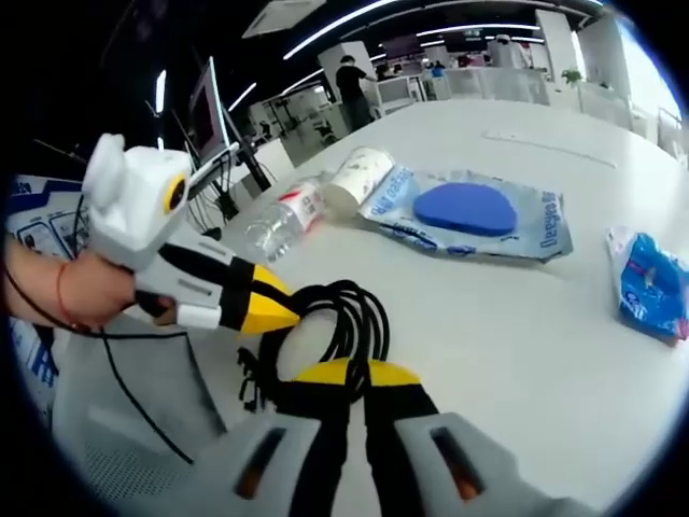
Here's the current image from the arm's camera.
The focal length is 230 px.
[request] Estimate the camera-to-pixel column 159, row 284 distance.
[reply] About 104 millimetres
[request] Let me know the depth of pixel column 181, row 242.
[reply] About 144 millimetres
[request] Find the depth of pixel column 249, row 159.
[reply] About 562 millimetres
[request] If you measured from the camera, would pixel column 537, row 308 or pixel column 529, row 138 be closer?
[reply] Pixel column 537, row 308
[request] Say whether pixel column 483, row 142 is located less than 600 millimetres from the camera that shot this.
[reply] Yes
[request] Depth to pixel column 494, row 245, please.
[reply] About 161 millimetres
